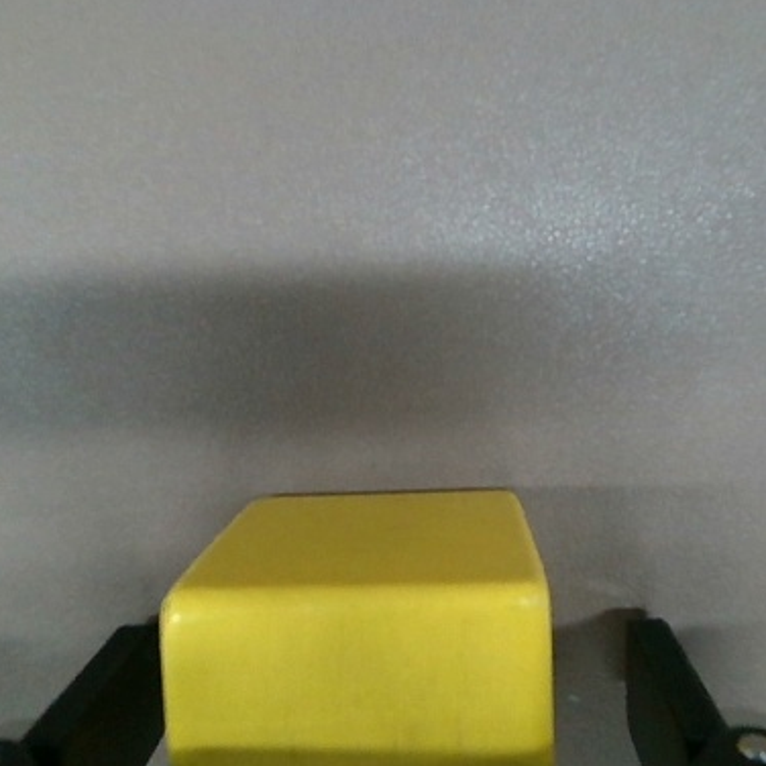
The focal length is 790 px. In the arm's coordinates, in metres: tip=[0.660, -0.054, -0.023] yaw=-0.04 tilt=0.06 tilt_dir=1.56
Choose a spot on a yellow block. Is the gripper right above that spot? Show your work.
Yellow block: pixel (357, 661)
Where the gripper would land: (395, 636)
Offset right in the image ≈ -0.001 m
Offset up in the image ≈ 0.023 m (as if seen from straight overhead; perspective puts the point's pixel below the landing spot)
Image right, in the arm's axes = (cos(yaw), sin(yaw)) = (cos(-0.04), sin(-0.04)) = (0.999, -0.040)
Image up, in the arm's axes = (-sin(yaw), cos(yaw)) = (0.040, 0.999)
Move = offset right × image right + offset up × image up = -0.001 × (0.999, -0.040) + 0.023 × (0.040, 0.999) = (0.000, 0.023) m
Target = tip + move = (0.660, -0.054) + (0.000, 0.023) = (0.660, -0.031) m
Distance to move = √(0.000² + 0.023²) = 0.023 m
Lined up (within 0.02 m)? 0.023 ≥ 0.02, so no
